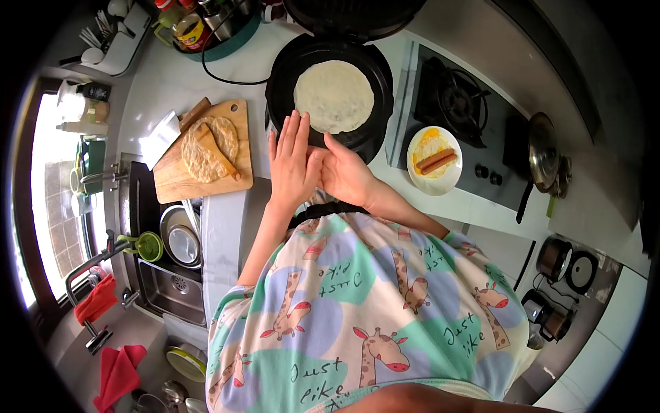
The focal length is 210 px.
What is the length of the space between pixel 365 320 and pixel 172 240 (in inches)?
31.77

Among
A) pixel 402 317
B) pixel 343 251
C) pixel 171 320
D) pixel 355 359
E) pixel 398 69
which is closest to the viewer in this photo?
pixel 355 359

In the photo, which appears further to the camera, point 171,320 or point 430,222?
point 171,320

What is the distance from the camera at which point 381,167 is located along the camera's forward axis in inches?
23.19

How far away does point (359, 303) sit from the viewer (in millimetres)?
199

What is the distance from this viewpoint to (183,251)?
656mm

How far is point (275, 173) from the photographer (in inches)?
14.38

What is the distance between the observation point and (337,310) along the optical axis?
19.8cm

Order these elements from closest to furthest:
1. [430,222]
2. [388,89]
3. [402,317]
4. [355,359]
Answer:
[355,359], [402,317], [430,222], [388,89]

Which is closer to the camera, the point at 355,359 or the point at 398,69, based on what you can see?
the point at 355,359

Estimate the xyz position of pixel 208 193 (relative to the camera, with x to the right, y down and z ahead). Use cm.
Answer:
(-36.0, -3.5, 52.1)

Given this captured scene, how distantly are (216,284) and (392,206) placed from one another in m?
0.611

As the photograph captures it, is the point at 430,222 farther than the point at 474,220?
No

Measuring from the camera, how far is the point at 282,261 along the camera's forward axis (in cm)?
26.4

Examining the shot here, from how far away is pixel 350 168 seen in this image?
31.9 centimetres

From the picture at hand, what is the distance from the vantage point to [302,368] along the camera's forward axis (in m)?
0.148

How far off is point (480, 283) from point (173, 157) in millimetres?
752

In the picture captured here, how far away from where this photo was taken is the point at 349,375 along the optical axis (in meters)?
0.138

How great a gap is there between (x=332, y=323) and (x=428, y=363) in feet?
0.333

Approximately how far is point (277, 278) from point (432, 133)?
22.20 inches

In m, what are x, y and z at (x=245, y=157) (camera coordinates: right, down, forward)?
(-0.238, -0.127, 0.514)

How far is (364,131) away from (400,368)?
0.500 metres

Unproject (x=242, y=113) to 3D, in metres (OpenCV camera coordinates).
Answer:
(-0.247, -0.243, 0.485)
